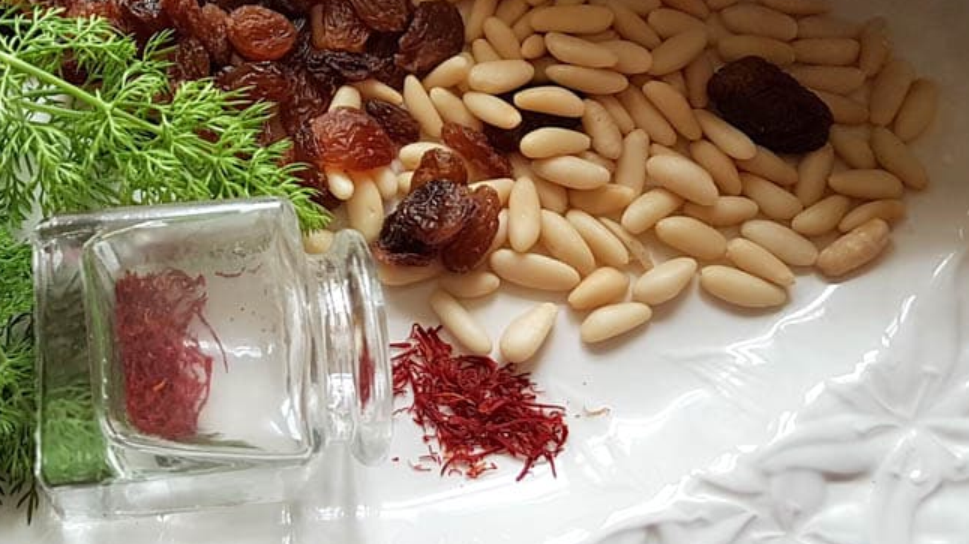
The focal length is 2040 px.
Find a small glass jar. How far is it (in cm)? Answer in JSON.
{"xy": [200, 357], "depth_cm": 29.6}
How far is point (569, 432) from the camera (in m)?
0.315
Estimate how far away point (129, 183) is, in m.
0.307
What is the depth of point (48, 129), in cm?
30.1
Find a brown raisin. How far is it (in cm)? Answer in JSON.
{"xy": [771, 105], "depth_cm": 32.1}
